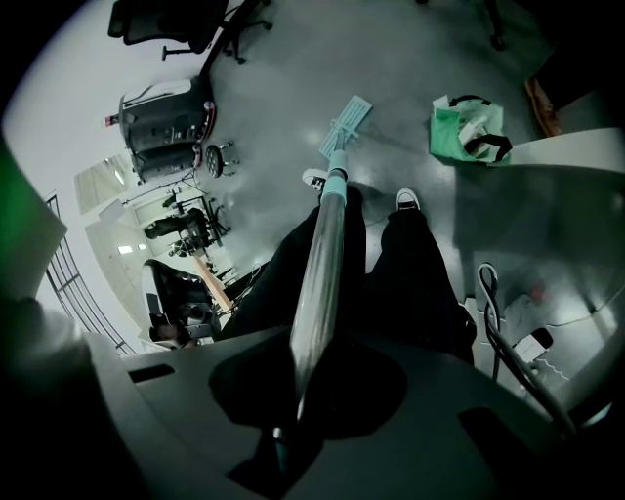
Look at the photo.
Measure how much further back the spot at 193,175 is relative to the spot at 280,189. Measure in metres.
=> 0.89
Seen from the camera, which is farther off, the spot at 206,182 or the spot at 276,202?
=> spot at 206,182
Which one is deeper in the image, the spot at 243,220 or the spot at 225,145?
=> spot at 243,220
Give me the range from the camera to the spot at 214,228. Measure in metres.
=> 2.31
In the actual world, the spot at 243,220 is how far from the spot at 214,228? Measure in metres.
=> 1.02
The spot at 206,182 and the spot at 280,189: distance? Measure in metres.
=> 1.89
